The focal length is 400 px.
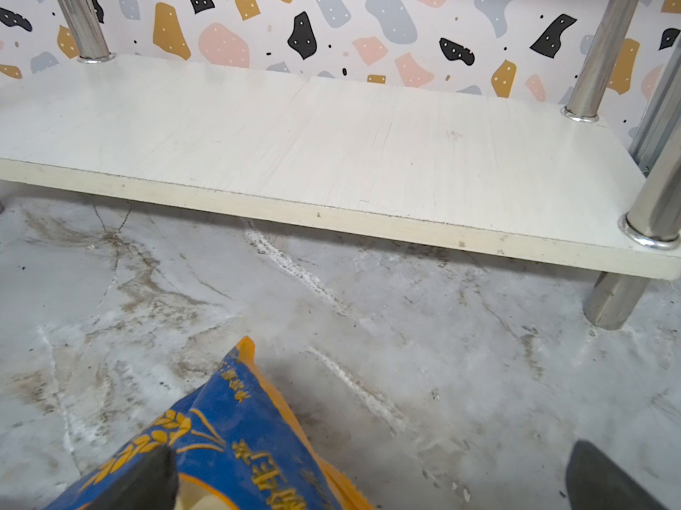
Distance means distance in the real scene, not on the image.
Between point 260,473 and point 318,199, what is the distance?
0.137 metres

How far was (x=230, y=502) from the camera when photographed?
124 millimetres

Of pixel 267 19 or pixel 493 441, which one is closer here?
pixel 493 441

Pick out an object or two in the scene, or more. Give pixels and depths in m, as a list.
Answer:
- blue-orange bag [244, 474]: 0.132 m
- shelf [305, 143]: 0.280 m

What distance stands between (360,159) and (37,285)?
222 mm

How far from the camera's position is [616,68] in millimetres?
405

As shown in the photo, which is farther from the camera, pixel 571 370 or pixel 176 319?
pixel 176 319

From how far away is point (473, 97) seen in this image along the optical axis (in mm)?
349

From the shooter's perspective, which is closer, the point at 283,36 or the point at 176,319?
the point at 176,319

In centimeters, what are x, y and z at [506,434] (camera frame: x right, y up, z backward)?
(8.4, -8.5, -19.7)

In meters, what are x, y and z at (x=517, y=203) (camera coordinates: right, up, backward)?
(0.107, 0.029, -0.228)

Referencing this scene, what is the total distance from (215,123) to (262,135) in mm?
39

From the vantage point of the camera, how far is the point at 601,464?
8.0 centimetres

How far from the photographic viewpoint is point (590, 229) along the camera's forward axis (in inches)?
8.26

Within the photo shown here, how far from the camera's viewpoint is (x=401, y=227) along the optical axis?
222 millimetres

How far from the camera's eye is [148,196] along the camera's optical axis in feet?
0.824

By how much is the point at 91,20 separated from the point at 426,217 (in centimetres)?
37.1

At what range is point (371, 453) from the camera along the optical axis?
191 mm
